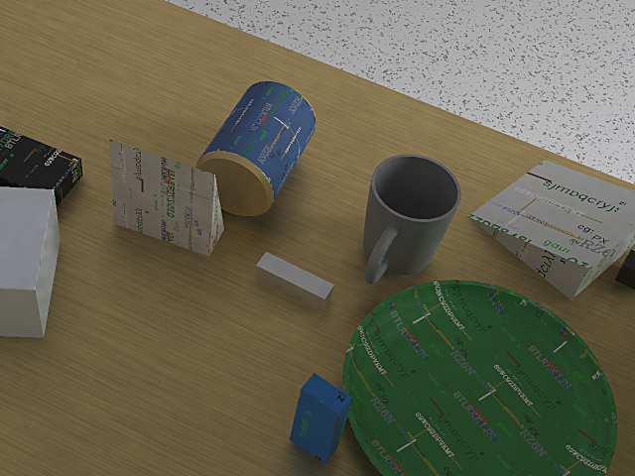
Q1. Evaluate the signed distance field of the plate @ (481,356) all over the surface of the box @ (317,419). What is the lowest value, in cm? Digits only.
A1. 1.0

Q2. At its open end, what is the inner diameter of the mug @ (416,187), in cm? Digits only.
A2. 7.0

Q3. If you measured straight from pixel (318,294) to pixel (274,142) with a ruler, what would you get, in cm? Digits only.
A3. 13.8

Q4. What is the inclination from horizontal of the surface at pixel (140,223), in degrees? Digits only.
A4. 90

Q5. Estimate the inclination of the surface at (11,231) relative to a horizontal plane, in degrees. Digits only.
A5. 0

